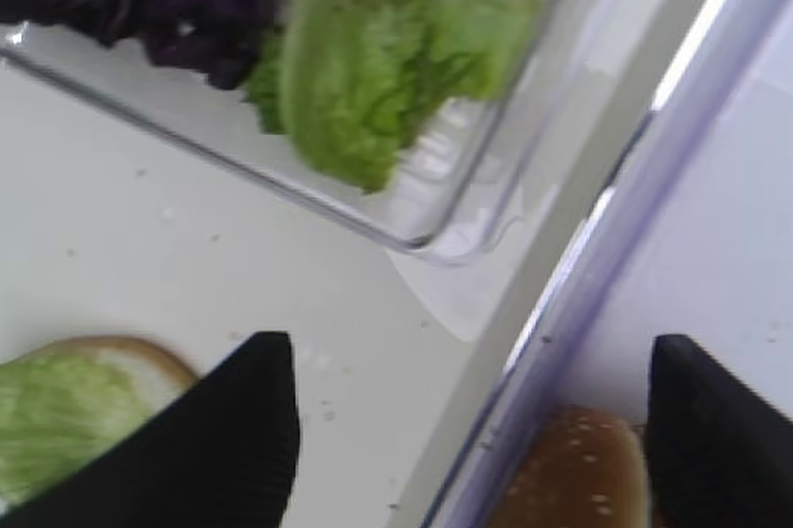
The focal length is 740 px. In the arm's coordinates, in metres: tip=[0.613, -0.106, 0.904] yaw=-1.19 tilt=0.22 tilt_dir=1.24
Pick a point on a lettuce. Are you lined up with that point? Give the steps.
Lettuce: pixel (57, 410)
Going straight down, the gripper lands at: (536, 197)
Gap right in the image ≈ -0.157 m
Gap up in the image ≈ -0.074 m
Image right, in the arm's axes = (cos(yaw), sin(yaw)) = (cos(-1.19), sin(-1.19)) = (0.372, -0.928)
Image up, in the arm's axes = (-sin(yaw), cos(yaw)) = (0.928, 0.372)
Move = gap right × image right + gap up × image up = -0.157 × (0.372, -0.928) + (-0.074) × (0.928, 0.372) = (-0.127, 0.118) m
Goal = tip + move = (0.613, -0.106) + (-0.127, 0.118) = (0.486, 0.012) m
Distance to move = √((-0.127)² + 0.118²) = 0.173 m
Lined up (within 0.02 m)? 0.173 ≥ 0.02, so no
